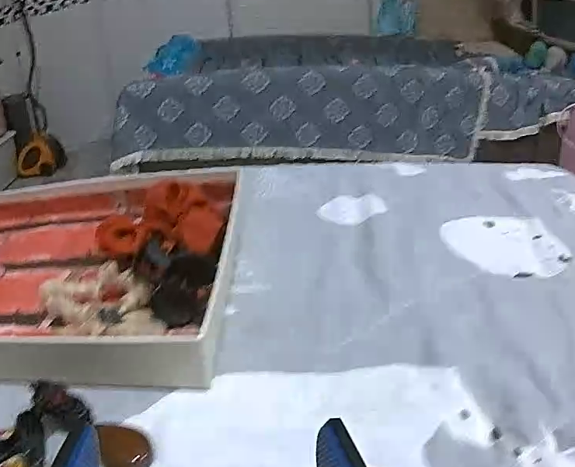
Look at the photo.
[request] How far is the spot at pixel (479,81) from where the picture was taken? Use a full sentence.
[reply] Along the camera's viewing axis, the spot at pixel (479,81) is 1558 millimeters out.
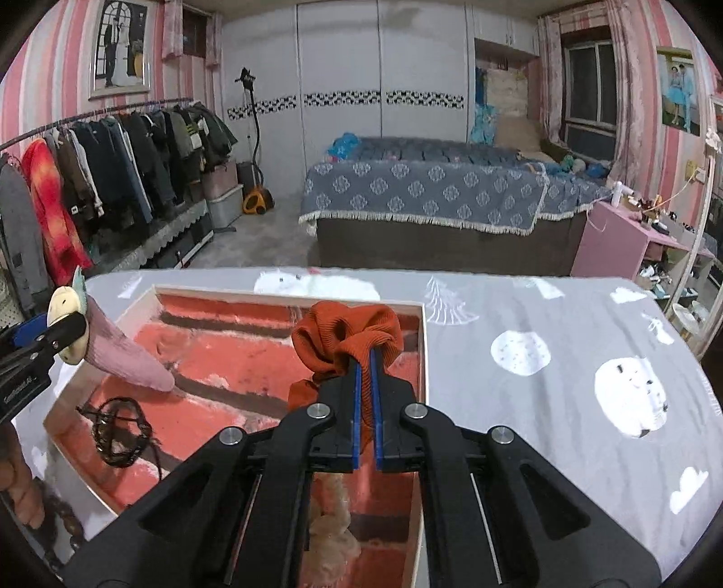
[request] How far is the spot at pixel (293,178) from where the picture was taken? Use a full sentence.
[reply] Along the camera's viewing axis, the spot at pixel (293,178) is 3173 millimeters out.
